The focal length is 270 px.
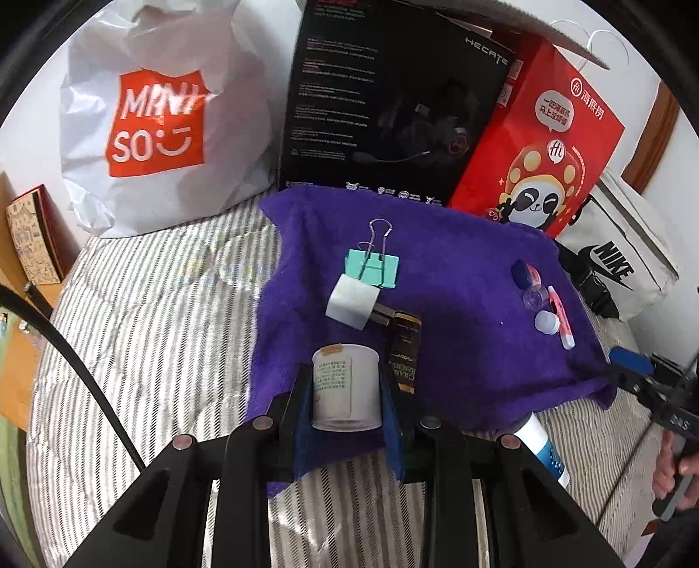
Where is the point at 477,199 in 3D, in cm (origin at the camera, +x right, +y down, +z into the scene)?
(16.2, -12.7, 28.3)

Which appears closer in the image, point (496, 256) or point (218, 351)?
point (218, 351)

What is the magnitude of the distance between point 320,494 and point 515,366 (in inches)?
7.47

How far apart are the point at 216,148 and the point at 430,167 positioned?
220 millimetres

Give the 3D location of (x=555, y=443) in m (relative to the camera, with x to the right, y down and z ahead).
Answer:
(0.194, 0.129, 0.165)

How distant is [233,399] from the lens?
0.15 m

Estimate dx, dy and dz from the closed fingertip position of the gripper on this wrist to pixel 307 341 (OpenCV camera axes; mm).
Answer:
(-21, -14, 18)

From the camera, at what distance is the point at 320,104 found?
0.639 ft

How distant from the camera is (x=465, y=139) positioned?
232mm

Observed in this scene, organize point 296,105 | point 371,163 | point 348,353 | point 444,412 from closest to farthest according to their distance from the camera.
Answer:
point 348,353 < point 444,412 < point 296,105 < point 371,163

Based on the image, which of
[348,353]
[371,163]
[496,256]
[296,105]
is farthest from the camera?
[496,256]

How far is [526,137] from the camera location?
208 mm

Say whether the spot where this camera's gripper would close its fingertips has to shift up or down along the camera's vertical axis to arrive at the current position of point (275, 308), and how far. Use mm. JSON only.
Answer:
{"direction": "up", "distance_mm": 32}

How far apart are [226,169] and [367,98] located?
14.4cm

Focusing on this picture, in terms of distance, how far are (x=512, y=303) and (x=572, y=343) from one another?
9.5cm

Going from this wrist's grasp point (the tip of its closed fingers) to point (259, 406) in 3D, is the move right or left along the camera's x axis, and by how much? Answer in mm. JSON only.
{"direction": "left", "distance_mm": 44}

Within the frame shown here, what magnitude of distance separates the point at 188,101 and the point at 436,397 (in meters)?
0.26

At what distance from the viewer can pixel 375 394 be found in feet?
0.33

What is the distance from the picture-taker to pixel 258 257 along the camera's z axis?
22.2 centimetres

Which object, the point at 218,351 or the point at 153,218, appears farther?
the point at 153,218

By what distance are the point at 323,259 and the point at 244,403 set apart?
125 mm

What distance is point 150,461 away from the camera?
11.2 cm

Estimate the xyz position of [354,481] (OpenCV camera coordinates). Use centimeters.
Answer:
(0.6, 10.7, 13.6)

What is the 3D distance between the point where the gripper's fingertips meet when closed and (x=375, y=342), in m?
0.06

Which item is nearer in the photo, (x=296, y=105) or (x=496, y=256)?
(x=296, y=105)

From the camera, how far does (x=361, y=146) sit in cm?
23.6

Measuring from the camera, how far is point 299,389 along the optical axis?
9.7cm
